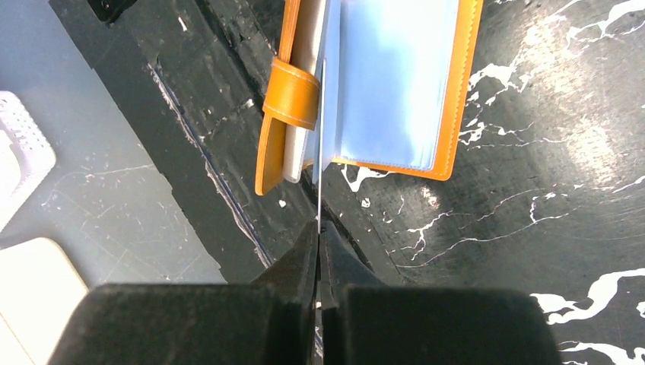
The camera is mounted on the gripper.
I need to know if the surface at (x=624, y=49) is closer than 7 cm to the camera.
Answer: no
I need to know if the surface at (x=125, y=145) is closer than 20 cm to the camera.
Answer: no
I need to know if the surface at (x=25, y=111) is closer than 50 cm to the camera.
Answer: yes
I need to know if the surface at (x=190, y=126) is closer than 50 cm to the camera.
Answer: yes
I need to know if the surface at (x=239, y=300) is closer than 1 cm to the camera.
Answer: no
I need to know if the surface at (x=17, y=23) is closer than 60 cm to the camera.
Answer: yes
